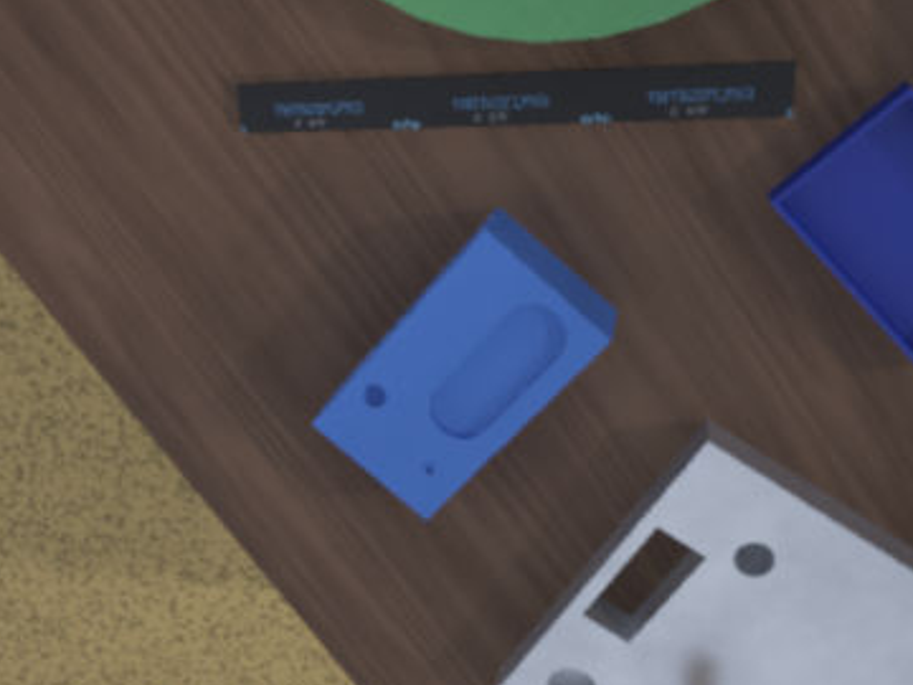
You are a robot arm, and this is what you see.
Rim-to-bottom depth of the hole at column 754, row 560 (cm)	1.6
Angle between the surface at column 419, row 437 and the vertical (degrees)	90
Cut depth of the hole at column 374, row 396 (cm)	0.4
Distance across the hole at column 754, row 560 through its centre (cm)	1.5
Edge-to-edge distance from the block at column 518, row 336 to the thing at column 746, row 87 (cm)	3.0
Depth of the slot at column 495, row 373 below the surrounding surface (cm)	0.4
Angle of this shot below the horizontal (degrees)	67
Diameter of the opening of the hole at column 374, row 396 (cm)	1.0
